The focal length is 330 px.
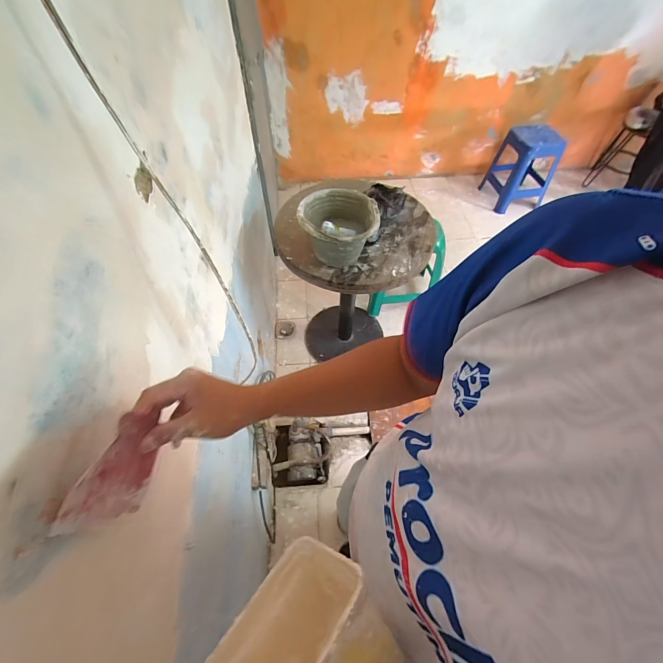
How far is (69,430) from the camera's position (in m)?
0.32

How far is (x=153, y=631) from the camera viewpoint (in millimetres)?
467

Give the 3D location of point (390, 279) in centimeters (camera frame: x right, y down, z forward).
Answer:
(19.5, -17.1, 108.6)

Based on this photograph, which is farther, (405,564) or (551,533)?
(405,564)

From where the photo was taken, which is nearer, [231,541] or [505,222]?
[231,541]

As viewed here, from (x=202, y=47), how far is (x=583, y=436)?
3.626 ft

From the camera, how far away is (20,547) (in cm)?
26.8

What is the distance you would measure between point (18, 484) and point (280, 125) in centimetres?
281.9

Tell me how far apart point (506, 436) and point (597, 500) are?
5.3 cm

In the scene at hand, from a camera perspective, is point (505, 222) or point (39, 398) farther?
point (505, 222)

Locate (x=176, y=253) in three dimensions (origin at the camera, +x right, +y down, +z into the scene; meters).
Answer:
(-0.282, -0.142, 0.604)

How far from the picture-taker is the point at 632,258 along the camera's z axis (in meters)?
0.18

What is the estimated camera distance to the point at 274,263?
2.09 metres

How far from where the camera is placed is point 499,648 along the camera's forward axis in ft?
0.69

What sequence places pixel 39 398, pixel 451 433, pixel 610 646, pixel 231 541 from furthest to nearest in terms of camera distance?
pixel 231 541 → pixel 39 398 → pixel 451 433 → pixel 610 646

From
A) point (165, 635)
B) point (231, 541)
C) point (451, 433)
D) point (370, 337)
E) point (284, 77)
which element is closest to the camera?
point (451, 433)

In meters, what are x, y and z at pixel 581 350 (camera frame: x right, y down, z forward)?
(0.142, 0.011, 0.188)

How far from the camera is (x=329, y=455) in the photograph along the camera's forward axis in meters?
1.46

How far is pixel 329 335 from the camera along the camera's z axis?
6.146 ft

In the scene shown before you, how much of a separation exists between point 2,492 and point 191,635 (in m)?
0.47

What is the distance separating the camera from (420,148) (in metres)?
2.53

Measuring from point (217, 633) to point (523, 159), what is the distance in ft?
9.07
